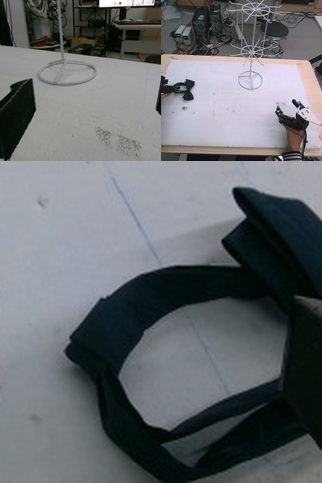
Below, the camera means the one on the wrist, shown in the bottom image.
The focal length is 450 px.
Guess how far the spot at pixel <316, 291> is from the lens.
The spot at pixel <316, 291> sits about 5.7 inches away.

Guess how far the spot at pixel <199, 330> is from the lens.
The spot at pixel <199, 330> sits about 6.3 inches away.

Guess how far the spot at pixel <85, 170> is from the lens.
The spot at pixel <85, 170> sits about 7.5 inches away.

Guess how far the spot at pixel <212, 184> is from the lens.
The spot at pixel <212, 184> sits about 7.6 inches away.

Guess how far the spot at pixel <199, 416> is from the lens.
The spot at pixel <199, 416> sits about 5.4 inches away.

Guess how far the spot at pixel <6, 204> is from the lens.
The spot at pixel <6, 204> sits about 7.0 inches away.

